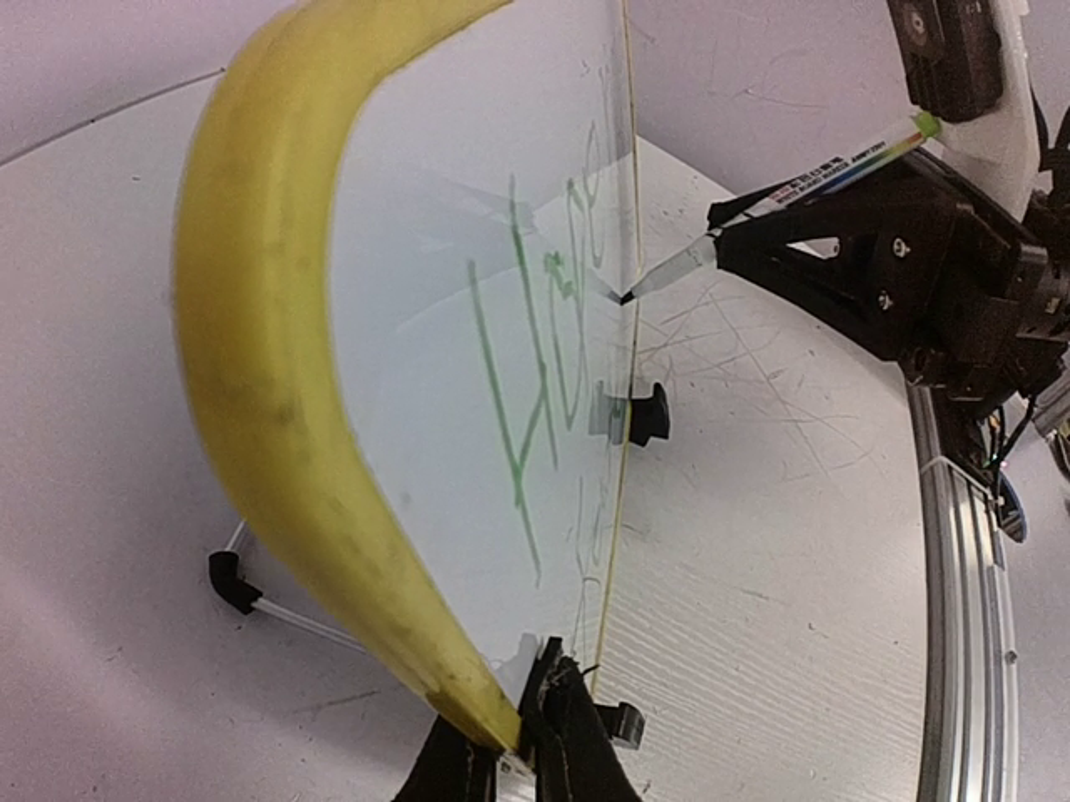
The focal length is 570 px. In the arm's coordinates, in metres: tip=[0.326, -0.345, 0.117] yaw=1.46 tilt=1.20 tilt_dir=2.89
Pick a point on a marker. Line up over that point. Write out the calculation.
Marker: at (838, 174)
Going straight down, the gripper lands at: (415, 740)
Offset right in the image ≈ 0.097 m
Offset up in the image ≈ 0.147 m
Image right, in the arm's axes = (cos(yaw), sin(yaw)) = (cos(1.46), sin(1.46)) = (0.111, 0.994)
Image up, in the arm's axes = (-sin(yaw), cos(yaw)) = (-0.994, 0.111)
Move = offset right · image right + offset up · image up = 0.097 · (0.111, 0.994) + 0.147 · (-0.994, 0.111) = (-0.135, 0.113) m
Target = tip + move = (0.326, -0.345) + (-0.135, 0.113) = (0.191, -0.232) m
Length of the move = √((-0.135)² + 0.113²) = 0.176 m
Lined up before the move (within 0.02 m)? 0.176 ≥ 0.02, so no
